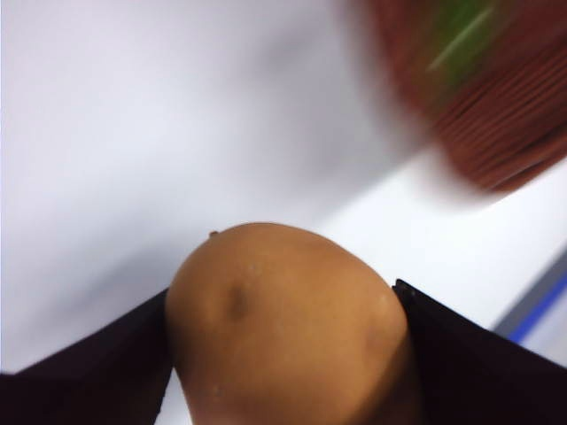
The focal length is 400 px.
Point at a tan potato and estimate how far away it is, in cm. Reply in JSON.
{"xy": [288, 331], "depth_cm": 8.7}
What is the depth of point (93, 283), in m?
0.26
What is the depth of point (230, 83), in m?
0.32
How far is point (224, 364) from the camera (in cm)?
8.8
